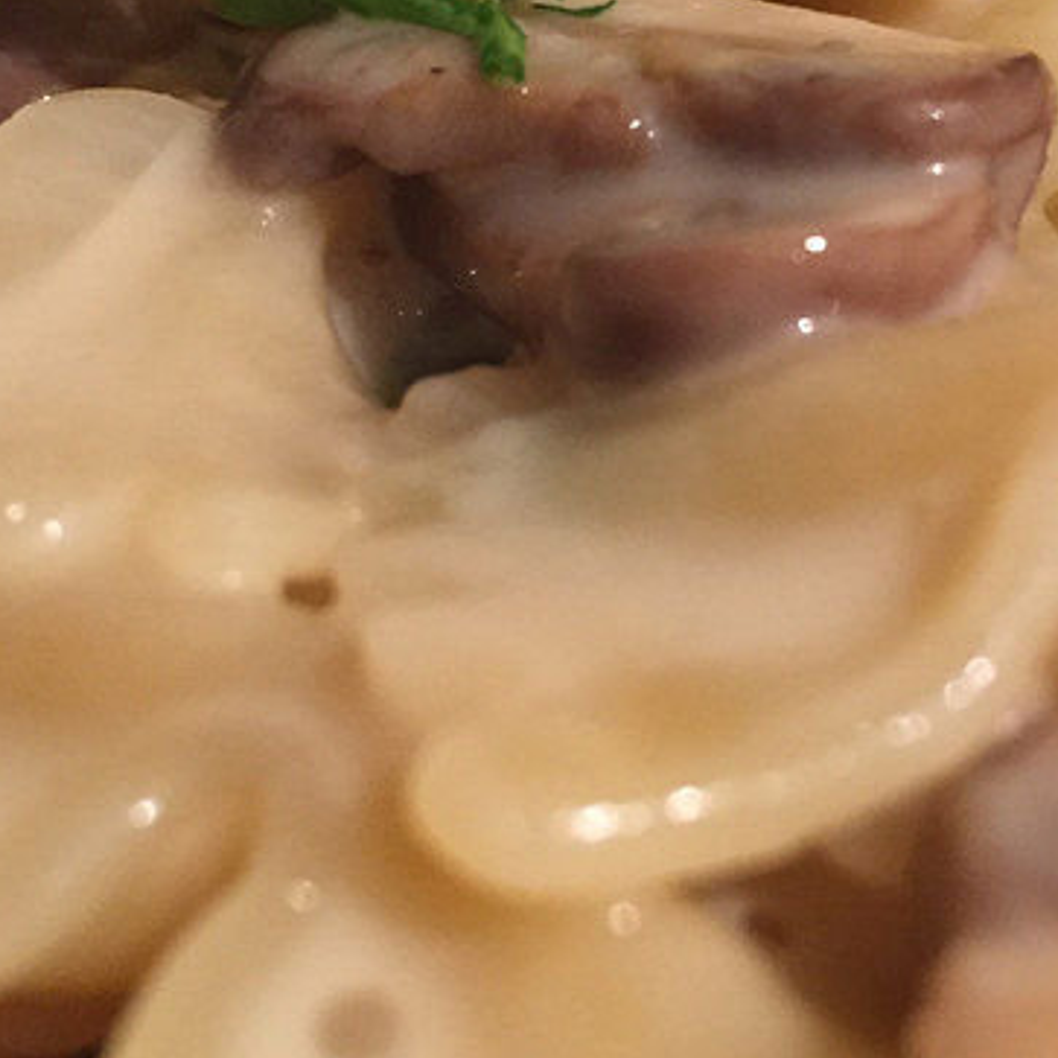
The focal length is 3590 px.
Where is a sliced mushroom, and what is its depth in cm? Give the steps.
Pixel: (671, 170)
Edge pixels: (228, 141), (1033, 187)
Size in pixels = sqrt((1033 - 228)^2 + (187 - 141)^2) = 806 px
Physical size ≈ 2.4 cm
Depth = focal length * physical size / size in pixels = 3590 * 2.4 / 806 = 10.7 cm
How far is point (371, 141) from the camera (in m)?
0.11
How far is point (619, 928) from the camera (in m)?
0.10
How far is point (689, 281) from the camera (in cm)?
10.2
